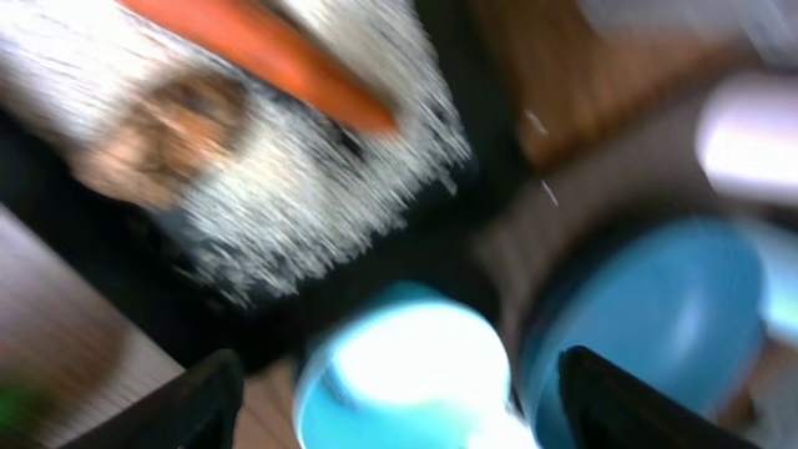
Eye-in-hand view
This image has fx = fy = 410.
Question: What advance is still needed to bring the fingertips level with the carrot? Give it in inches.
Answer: Around 3.9 in forward.

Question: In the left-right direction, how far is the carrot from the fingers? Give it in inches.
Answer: 2.5 in left, more or less.

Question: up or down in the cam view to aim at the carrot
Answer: It's up.

